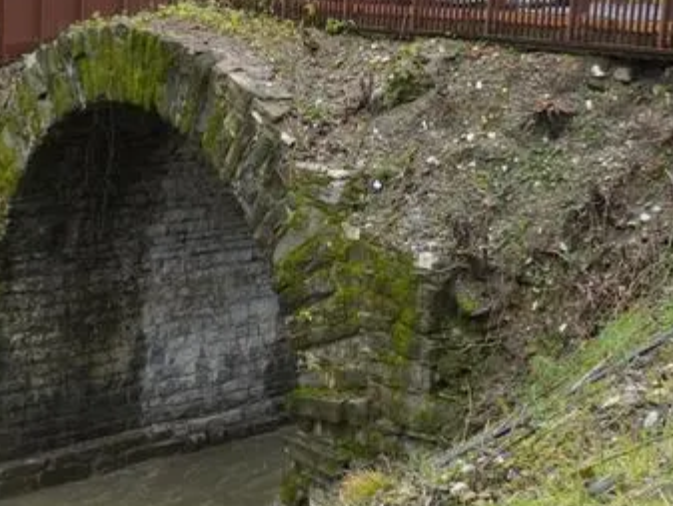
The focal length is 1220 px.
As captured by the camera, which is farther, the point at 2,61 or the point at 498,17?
the point at 2,61

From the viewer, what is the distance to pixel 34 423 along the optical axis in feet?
43.0

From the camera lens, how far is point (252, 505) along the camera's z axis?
1337 cm

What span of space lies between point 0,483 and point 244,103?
6268 mm

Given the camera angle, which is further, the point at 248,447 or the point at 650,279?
the point at 248,447

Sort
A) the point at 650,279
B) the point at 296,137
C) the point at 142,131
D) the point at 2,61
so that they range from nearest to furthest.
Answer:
the point at 650,279
the point at 296,137
the point at 142,131
the point at 2,61

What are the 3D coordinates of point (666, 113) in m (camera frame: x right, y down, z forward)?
(1.98, -0.84, 7.32)

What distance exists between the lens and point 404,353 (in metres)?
7.12

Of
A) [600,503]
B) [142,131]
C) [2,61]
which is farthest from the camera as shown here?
[2,61]

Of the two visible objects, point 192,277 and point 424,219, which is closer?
point 424,219

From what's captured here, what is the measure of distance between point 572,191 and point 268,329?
26.7 ft

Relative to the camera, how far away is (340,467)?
753 centimetres

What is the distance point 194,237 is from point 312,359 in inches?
248

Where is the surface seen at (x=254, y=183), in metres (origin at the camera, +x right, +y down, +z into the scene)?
(-0.56, -0.48, 8.37)

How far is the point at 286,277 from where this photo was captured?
775cm

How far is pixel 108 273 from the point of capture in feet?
43.5

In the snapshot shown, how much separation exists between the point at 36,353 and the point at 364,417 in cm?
645

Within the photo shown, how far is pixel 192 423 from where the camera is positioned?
14.5 meters

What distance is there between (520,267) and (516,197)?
52cm

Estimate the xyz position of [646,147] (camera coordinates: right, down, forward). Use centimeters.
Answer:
(183, -63, 719)

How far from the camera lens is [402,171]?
25.3 feet

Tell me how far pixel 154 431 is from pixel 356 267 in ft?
24.6

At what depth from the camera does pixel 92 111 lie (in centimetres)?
1092
